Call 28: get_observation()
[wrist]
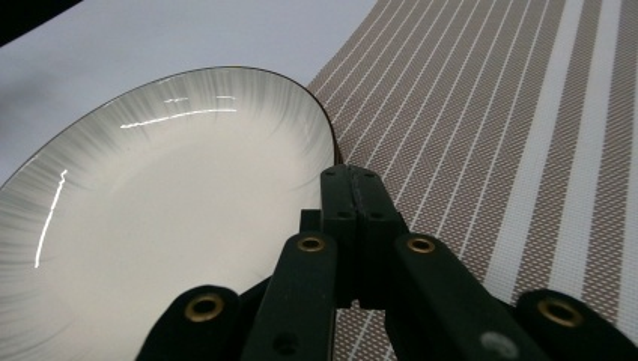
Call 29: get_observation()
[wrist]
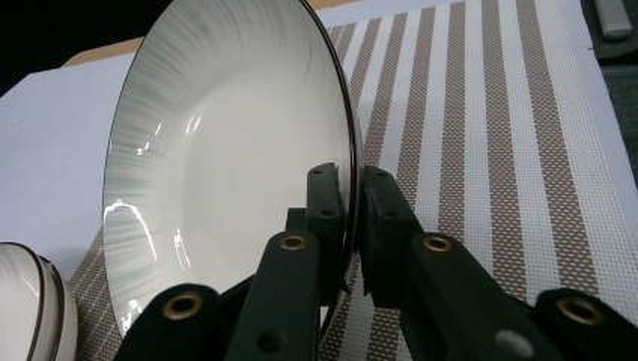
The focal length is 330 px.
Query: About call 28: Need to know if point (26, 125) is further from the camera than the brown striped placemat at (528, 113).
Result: yes
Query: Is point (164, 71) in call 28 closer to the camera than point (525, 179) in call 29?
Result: no
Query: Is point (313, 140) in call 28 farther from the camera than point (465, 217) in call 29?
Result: yes
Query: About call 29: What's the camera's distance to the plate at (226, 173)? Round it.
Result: about 17 cm
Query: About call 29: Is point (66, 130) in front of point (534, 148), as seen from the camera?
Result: no
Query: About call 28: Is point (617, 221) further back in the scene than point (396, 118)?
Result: no
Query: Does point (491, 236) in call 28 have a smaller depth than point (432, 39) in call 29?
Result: yes
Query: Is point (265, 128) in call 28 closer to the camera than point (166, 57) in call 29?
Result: no
